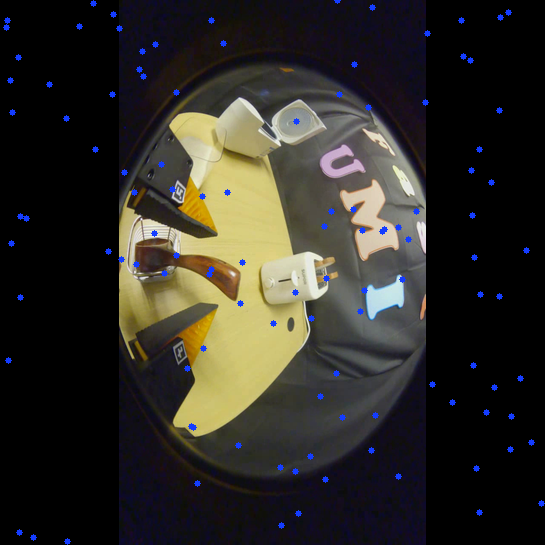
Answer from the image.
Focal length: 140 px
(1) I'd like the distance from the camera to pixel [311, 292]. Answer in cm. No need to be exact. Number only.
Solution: 31
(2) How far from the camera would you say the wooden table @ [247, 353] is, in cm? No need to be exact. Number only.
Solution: 30
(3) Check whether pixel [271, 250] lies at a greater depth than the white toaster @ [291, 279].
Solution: yep
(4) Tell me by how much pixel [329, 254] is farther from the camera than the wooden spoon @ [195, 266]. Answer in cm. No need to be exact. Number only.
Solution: 47
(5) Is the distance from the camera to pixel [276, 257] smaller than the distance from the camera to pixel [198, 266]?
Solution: nope
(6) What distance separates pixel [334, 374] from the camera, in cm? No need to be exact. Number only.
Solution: 51
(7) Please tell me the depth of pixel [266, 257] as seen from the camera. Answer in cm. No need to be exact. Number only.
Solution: 44
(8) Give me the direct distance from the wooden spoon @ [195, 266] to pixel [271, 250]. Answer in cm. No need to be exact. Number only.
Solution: 37
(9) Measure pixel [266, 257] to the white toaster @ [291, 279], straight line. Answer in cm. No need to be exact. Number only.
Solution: 15
